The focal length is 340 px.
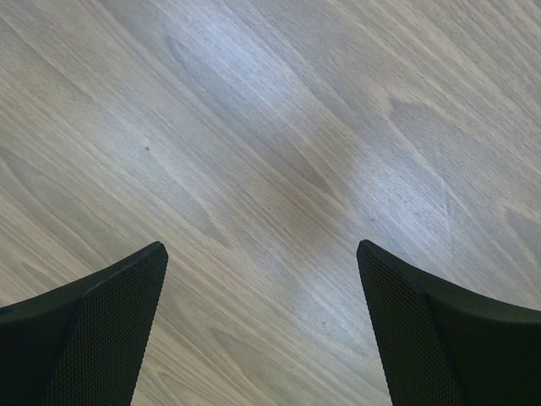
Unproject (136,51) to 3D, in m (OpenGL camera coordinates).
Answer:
(-0.093, 0.105, -0.226)

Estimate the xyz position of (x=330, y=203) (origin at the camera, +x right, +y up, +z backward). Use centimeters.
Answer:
(4.1, 0.1, -23.4)

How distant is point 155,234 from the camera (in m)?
0.254

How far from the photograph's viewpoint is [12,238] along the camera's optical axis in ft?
0.882

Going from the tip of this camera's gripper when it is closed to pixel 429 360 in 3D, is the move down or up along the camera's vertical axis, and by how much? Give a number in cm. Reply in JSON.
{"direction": "down", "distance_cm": 1.9}

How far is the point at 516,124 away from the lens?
0.688ft

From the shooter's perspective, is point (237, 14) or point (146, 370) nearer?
point (237, 14)

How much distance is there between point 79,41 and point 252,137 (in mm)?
137

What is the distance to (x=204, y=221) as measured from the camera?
0.247 meters

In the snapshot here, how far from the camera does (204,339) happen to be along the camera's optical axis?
26.9 centimetres

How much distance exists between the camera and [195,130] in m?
0.233

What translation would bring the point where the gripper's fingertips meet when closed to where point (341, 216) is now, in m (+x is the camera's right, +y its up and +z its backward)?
(0.054, 0.011, -0.086)

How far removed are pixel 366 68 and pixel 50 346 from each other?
0.213 m

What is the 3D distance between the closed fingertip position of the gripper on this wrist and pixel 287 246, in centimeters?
9.7

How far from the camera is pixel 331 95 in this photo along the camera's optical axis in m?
0.218

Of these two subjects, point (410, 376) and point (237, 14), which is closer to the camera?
point (410, 376)

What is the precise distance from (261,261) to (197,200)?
0.066 meters

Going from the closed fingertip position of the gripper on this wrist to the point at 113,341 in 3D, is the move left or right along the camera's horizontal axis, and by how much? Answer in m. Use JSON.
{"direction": "left", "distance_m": 0.044}

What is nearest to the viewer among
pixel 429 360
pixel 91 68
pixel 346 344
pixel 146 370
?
pixel 429 360

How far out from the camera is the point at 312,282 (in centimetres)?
24.8

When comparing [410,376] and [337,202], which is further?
[337,202]

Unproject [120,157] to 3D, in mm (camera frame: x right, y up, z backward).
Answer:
(-111, 35, -244)

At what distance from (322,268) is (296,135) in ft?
0.319

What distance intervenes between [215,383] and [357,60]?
270mm

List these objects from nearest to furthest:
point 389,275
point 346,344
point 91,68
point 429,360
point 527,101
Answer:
point 429,360, point 389,275, point 527,101, point 91,68, point 346,344

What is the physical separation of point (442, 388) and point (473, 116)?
190 mm

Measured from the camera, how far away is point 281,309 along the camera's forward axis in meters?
0.256
